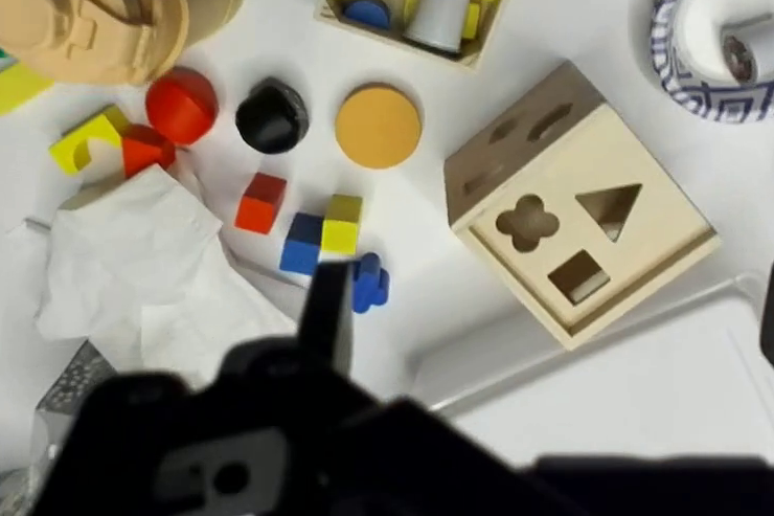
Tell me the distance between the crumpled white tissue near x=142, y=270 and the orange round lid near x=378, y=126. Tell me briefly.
Roughly 22.9 cm in a straight line.
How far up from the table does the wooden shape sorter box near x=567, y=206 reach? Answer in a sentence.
It stands 13.9 cm high.
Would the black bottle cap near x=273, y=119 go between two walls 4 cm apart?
nope
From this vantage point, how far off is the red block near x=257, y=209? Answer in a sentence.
The red block near x=257, y=209 sits about 63.2 cm away.
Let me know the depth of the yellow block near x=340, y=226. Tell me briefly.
Maybe 64.0 cm.
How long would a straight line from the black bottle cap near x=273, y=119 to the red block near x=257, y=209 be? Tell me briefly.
Best guess: 7.5 cm.
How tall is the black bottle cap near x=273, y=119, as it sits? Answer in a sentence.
Its top is 4.6 cm up.
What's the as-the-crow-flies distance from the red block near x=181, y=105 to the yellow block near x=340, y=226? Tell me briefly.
16.2 cm or so.
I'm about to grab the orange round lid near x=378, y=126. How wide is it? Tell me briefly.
About 7.2 cm.
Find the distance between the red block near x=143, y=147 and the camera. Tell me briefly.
Maybe 63.9 cm.
